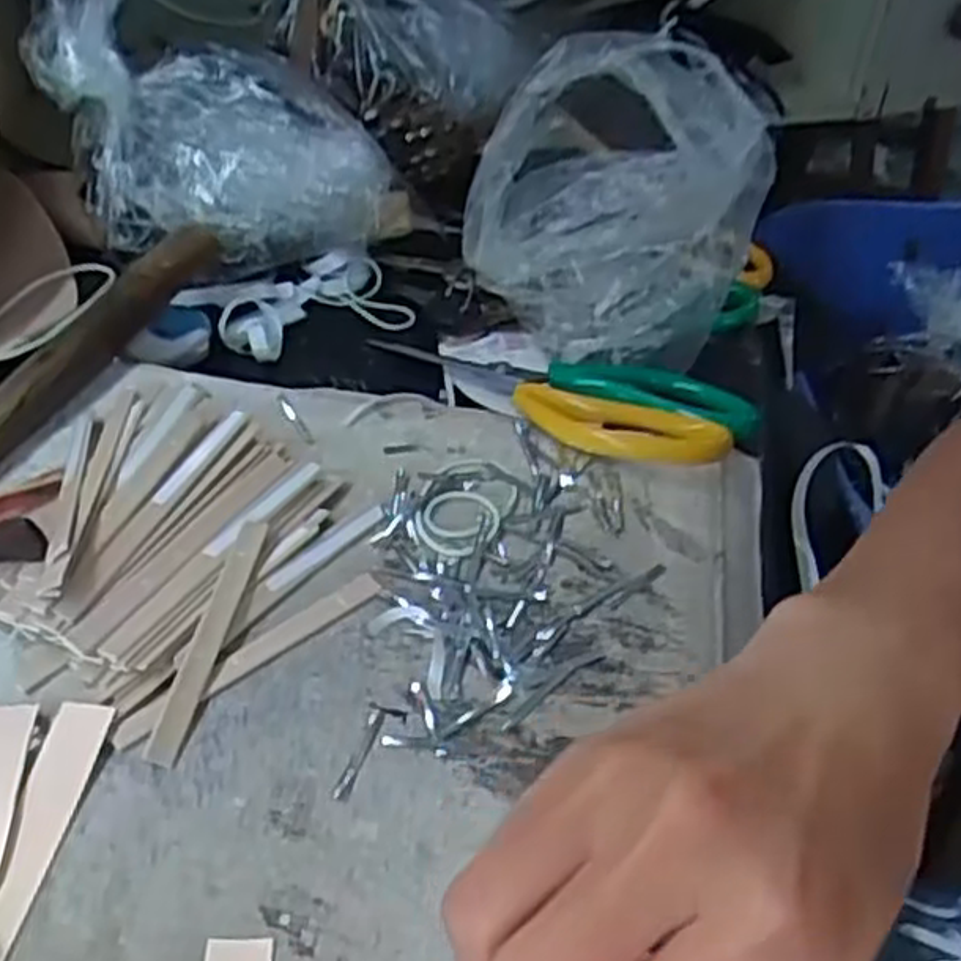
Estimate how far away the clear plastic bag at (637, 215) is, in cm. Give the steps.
Edge pixels: (618, 31), (618, 360)
Physical span ≈ 15.5 cm
Span in pixels = 360 - 31 = 329 px
Focal length ≈ 1080 px
Depth = focal length * physical span / span in pixels = 1080 * 15.5 / 329 = 50.9 cm
